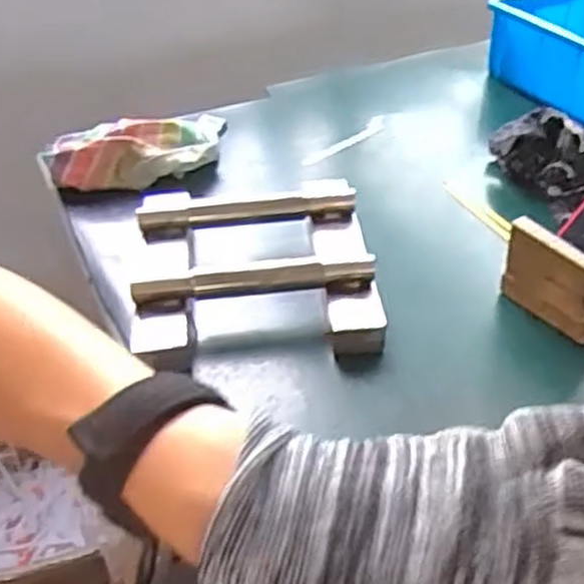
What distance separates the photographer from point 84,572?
792 millimetres

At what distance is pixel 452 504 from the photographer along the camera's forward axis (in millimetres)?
223

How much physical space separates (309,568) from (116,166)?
1.819 feet

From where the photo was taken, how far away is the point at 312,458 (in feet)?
0.82

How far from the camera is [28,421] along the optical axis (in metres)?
0.30

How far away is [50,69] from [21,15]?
249mm

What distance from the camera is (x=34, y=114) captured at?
4.838 feet

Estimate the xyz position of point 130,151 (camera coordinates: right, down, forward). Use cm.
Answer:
(-14.4, -12.6, 71.4)

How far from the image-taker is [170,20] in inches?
60.80

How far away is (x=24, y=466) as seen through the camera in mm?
1119

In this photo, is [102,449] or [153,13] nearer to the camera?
[102,449]

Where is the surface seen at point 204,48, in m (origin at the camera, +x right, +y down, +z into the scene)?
(-0.143, -0.406, 1.315)

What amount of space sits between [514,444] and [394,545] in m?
0.05

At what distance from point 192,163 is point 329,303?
0.22 metres

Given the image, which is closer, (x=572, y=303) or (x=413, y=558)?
(x=413, y=558)

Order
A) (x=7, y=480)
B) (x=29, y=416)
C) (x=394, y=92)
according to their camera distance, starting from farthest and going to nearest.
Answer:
(x=7, y=480), (x=394, y=92), (x=29, y=416)

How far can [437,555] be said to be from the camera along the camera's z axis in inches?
8.53

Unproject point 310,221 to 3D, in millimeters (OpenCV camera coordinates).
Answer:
(16, -58, 644)

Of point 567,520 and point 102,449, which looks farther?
point 102,449

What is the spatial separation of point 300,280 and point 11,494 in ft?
2.31

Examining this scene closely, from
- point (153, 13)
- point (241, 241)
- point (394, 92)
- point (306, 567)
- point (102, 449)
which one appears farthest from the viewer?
point (153, 13)

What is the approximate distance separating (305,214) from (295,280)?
0.302ft

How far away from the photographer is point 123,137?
0.72 metres
